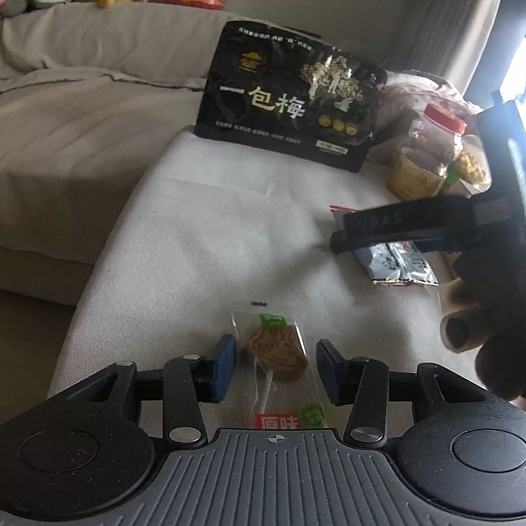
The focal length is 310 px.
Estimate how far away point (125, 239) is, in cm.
20.2
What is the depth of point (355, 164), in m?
0.413
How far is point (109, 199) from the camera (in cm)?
41.5
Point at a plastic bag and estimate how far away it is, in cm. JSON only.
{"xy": [273, 362], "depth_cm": 14.2}
